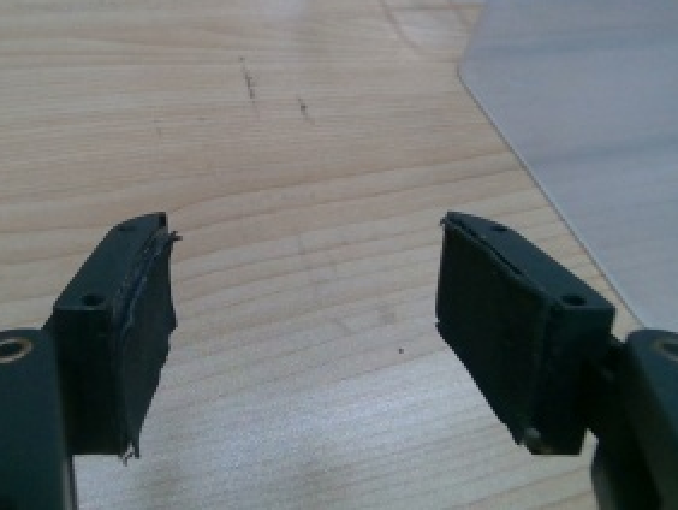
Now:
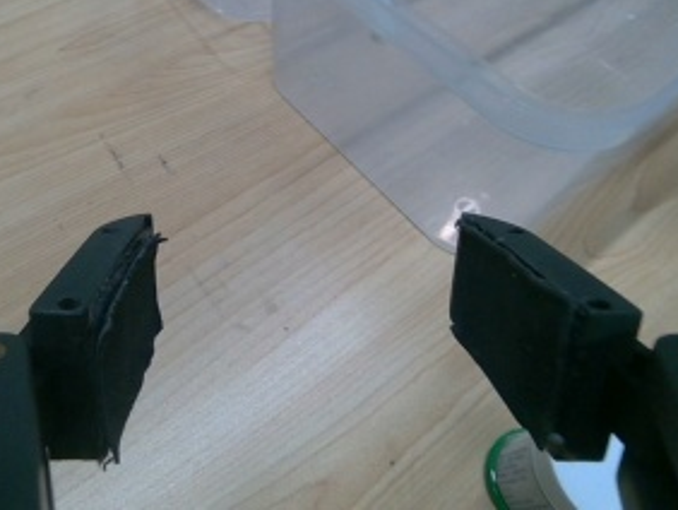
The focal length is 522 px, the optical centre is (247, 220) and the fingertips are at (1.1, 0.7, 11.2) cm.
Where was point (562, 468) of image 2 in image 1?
out of view
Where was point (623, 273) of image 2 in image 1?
out of view
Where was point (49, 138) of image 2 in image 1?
[183, 42]
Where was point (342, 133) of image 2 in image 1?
[533, 149]
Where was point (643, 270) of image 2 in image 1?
out of view
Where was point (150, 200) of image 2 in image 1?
[273, 140]
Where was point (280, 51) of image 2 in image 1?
[476, 43]
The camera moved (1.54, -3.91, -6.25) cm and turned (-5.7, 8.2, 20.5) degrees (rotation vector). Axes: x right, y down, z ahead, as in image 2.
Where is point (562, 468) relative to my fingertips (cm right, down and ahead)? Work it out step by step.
In image 1: out of view, so can't triangulate
Estimated depth ~ 15.5 cm
Right of the camera ~ 9.5 cm
Down from the camera ~ 7.5 cm
From the fingertips = (right, down, depth) - fingertips = (9.5, 7.5, 15.5) - (1.1, 0.7, 11.2) = (8.4, 6.8, 4.3) cm
Would the fingertips close on that exact spot? no
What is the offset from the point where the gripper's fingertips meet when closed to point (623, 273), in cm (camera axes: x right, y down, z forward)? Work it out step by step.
In image 1: out of view, so can't triangulate
Estimated depth ~ 24.7 cm
Right of the camera ~ 18.0 cm
Down from the camera ~ 2.5 cm
From the fingertips = (right, down, depth) - fingertips = (18.0, 2.5, 24.7) - (1.1, 0.7, 11.2) = (16.9, 1.8, 13.5) cm
Would the fingertips close on that exact spot? no
